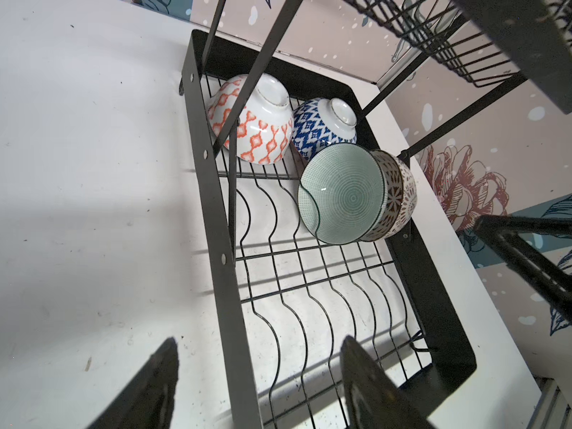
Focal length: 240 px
The true width of the teal bowl seen at 341,190 is 4.3 in.
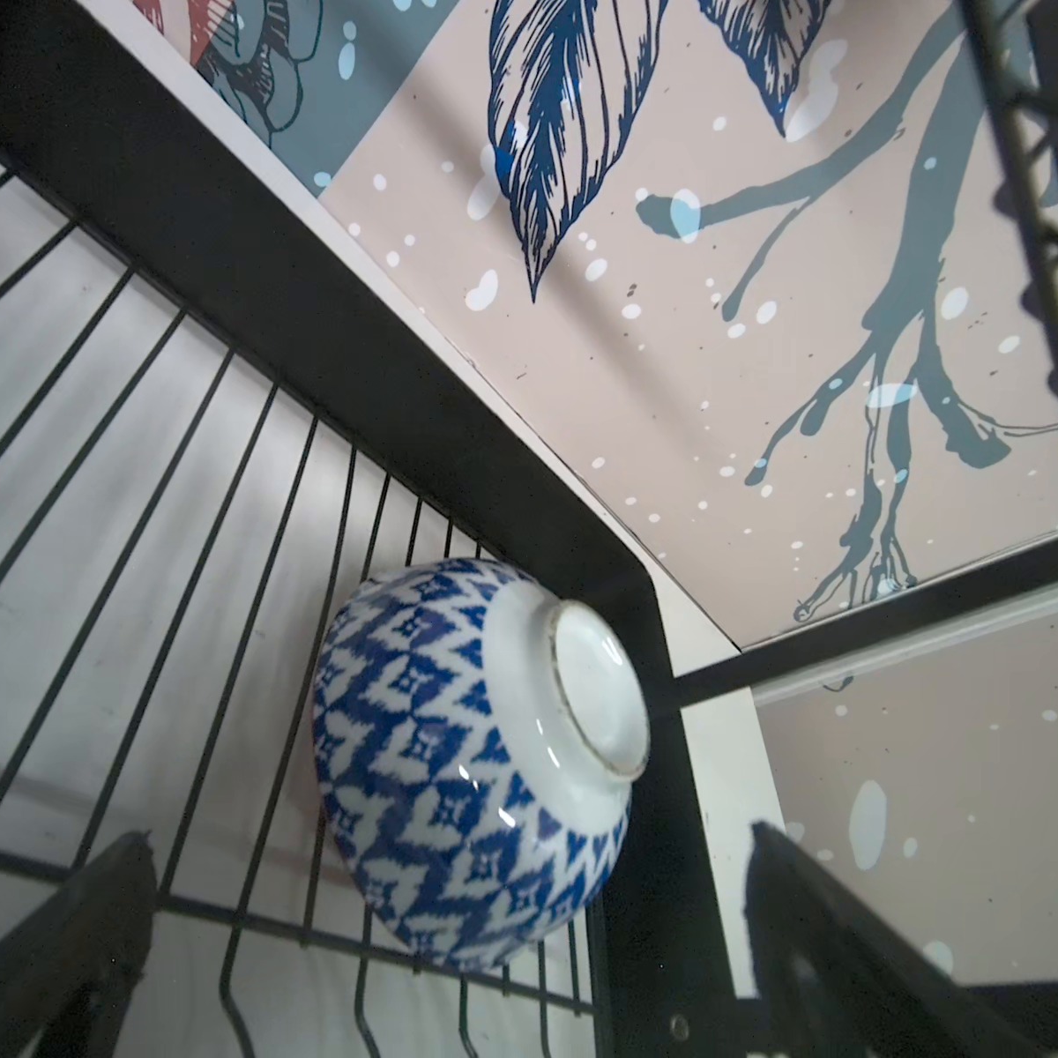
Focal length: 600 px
The true width of the patterned bowl seen at 478,725 is 3.7 in.
